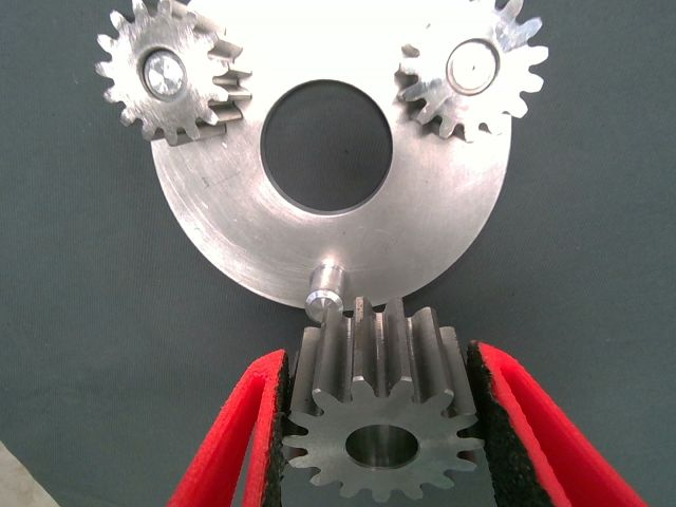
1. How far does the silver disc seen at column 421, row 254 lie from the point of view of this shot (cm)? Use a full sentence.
The depth of the silver disc seen at column 421, row 254 is 16.5 cm.
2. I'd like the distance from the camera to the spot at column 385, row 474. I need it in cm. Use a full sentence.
Along the camera's viewing axis, the spot at column 385, row 474 is 8.9 cm out.
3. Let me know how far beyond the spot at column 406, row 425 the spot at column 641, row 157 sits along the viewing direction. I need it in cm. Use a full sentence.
Subtracting the depth of the spot at column 406, row 425 from that of the spot at column 641, row 157 gives 6.9 cm.
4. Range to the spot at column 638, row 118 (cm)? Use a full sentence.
The z-distance from the camera to the spot at column 638, row 118 is 14.4 cm.
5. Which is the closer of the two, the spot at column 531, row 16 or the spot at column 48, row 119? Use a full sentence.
Out of the spot at column 531, row 16 and the spot at column 48, row 119, closest to the camera is the spot at column 531, row 16.
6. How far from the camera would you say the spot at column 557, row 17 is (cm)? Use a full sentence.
Measured from the camera, the spot at column 557, row 17 is 13.5 cm away.
